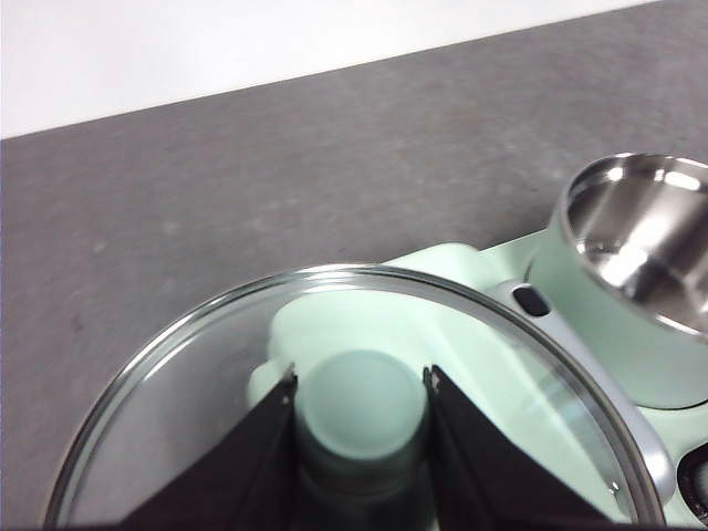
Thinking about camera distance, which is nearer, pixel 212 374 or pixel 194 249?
pixel 212 374

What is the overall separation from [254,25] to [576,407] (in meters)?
0.556

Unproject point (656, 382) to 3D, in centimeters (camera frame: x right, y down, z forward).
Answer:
(17.9, 7.1, 30.7)

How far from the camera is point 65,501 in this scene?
13.4cm

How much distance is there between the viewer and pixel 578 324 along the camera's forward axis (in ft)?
1.050

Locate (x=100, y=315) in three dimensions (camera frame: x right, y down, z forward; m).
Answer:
(-0.216, 0.041, 0.416)

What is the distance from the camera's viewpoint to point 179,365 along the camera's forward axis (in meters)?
0.166

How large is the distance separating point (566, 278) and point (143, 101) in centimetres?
50.7

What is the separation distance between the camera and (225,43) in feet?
1.891

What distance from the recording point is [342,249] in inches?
18.67

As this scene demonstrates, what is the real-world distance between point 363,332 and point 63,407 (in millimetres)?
296

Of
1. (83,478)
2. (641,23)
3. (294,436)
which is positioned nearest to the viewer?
(294,436)

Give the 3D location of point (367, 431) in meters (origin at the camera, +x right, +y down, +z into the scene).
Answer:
(0.001, 0.034, 0.102)

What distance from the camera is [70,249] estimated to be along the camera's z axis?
17.99 inches

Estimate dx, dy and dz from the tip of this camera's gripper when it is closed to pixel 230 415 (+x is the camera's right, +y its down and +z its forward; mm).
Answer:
(-45, 20, 44)

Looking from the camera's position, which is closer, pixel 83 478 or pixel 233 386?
pixel 83 478

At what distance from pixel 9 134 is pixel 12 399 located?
1.069 feet

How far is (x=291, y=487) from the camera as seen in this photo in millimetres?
107

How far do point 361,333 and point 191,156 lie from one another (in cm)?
43.0

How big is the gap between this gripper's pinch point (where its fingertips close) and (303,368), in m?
0.054

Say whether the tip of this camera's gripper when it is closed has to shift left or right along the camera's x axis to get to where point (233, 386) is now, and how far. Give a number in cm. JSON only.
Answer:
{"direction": "left", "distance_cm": 4.4}

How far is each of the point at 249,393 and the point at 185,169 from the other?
1.362 ft

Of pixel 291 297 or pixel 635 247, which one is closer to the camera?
pixel 291 297

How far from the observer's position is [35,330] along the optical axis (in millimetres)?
405

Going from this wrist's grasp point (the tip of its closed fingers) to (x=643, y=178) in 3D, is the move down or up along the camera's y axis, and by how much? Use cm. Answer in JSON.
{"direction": "up", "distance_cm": 9.1}

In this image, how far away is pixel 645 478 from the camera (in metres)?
0.144

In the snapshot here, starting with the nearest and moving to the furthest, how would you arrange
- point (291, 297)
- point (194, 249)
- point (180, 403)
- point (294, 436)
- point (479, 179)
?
point (294, 436) < point (180, 403) < point (291, 297) < point (194, 249) < point (479, 179)
